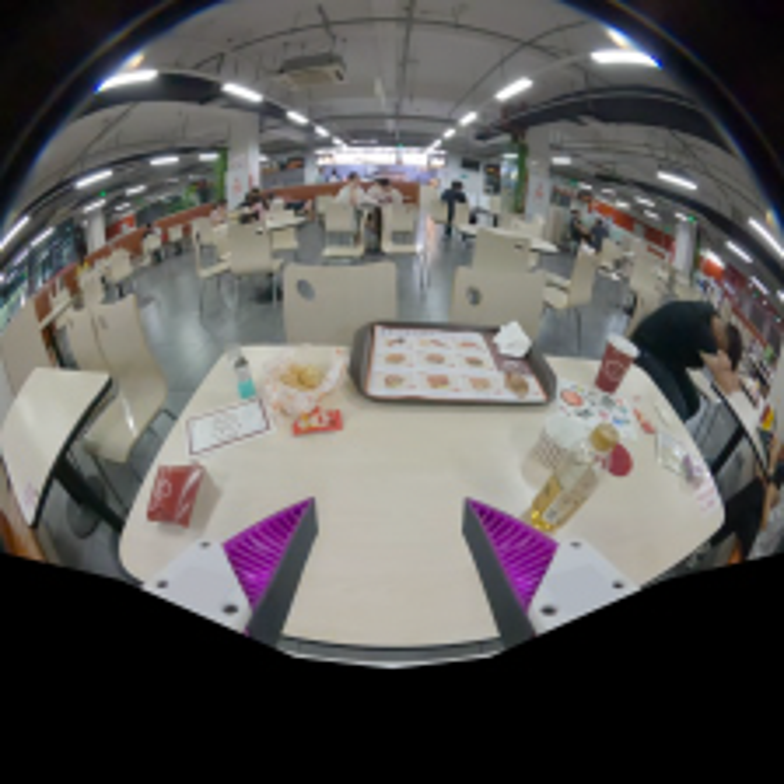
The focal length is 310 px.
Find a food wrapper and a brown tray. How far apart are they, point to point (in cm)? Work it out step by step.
Food wrapper: pixel (285, 397), depth ≈ 49.6 cm
Brown tray: pixel (362, 341), depth ≈ 68.0 cm
Difference across the image ≈ 16.6 cm
Depth difference = 68.0 − 49.6 = 18.4 cm
Distance = √(difference across the image² + depth difference²) = √(16.6² + 18.4²) = 24.8 cm
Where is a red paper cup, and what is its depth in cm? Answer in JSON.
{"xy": [617, 362], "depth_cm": 55.5}
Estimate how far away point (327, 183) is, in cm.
507.5
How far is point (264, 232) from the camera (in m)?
1.89
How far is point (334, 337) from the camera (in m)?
0.91
